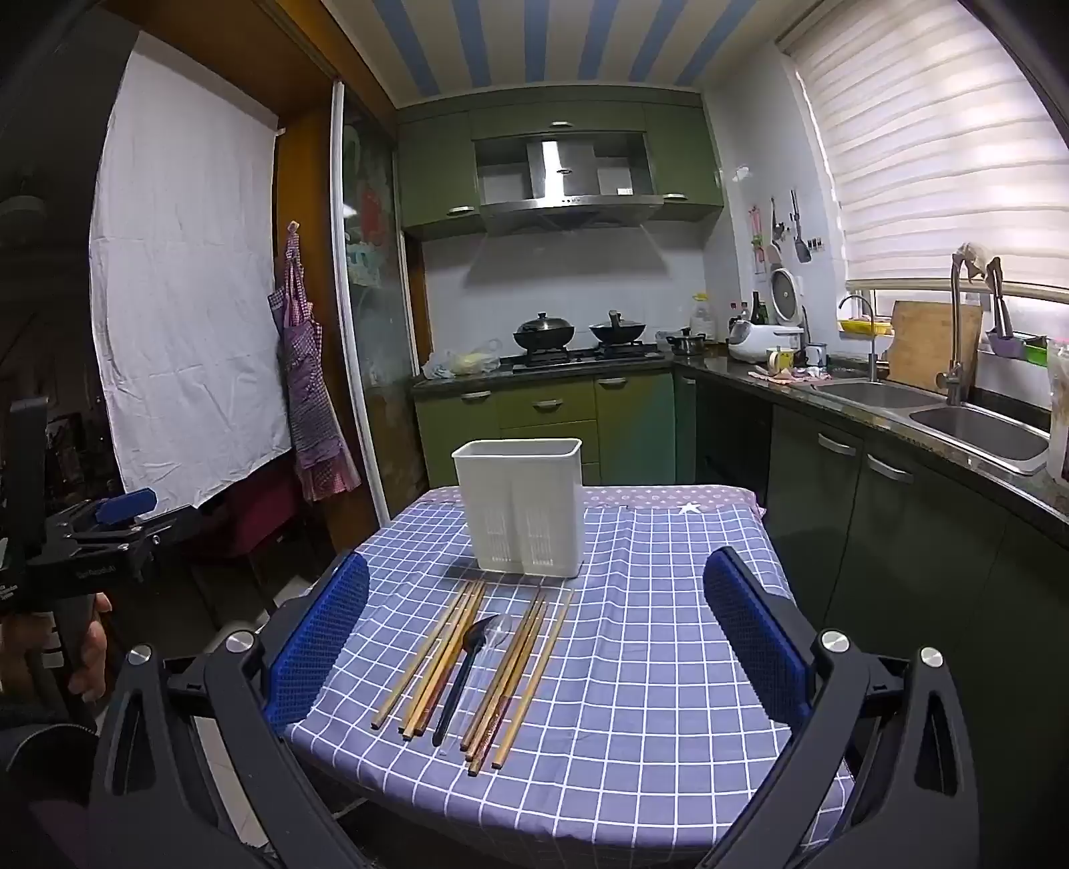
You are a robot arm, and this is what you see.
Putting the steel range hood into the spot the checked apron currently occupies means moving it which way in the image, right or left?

left

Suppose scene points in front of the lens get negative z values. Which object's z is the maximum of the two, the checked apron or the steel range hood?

the checked apron

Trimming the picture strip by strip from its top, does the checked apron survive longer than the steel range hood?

yes

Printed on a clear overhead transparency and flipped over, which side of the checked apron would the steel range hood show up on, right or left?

left

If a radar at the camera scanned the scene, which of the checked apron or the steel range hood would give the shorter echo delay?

the checked apron

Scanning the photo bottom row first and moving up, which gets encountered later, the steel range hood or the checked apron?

the steel range hood

